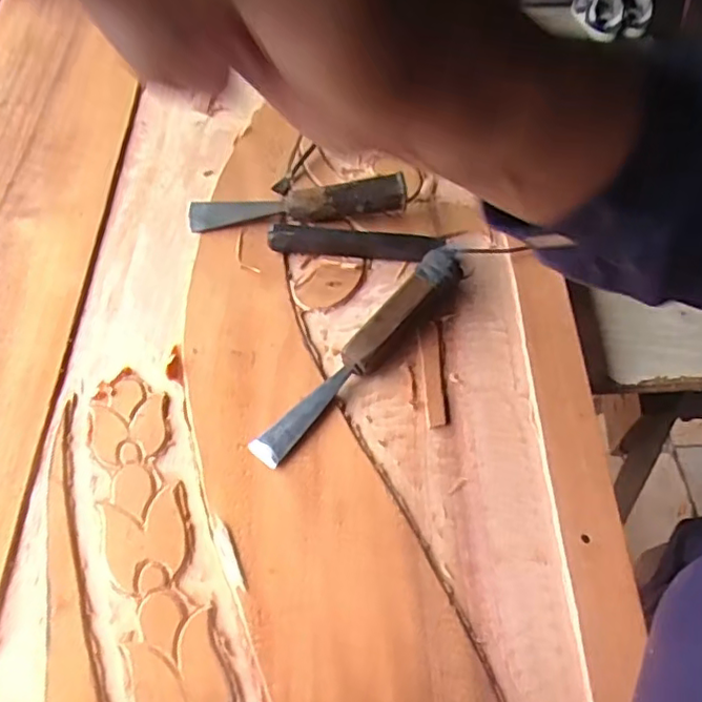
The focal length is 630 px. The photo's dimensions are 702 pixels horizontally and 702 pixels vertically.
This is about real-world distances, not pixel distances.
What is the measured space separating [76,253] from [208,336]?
0.149 meters

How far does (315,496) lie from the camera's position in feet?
1.419

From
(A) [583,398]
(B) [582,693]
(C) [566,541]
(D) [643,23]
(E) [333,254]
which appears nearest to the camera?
(B) [582,693]

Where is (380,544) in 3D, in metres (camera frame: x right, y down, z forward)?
(0.020, 0.130, 0.418)

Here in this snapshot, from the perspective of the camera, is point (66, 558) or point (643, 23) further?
point (643, 23)

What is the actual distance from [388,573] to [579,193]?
285 mm

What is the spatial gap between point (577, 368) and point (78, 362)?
395 mm

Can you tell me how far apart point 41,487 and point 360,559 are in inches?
8.80

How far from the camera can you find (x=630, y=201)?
0.705ft

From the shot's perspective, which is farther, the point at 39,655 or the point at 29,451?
the point at 29,451

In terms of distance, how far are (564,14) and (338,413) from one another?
190.1cm

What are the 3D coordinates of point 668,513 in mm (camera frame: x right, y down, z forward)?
(730, 373, 1425)

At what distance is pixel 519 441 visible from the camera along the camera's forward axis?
18.28 inches

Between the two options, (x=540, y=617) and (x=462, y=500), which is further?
(x=462, y=500)

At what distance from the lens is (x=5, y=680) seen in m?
0.368

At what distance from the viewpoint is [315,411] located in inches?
18.16

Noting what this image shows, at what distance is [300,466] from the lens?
0.444 m

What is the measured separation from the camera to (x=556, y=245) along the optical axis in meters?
0.247

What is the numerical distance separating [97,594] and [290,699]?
0.138 m

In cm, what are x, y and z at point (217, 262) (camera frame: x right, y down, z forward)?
(-11.4, -7.6, 53.6)

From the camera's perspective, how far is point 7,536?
41.0 centimetres

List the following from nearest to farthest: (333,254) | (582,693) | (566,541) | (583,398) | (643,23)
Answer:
(582,693), (566,541), (583,398), (333,254), (643,23)

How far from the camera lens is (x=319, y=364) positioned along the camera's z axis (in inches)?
19.36
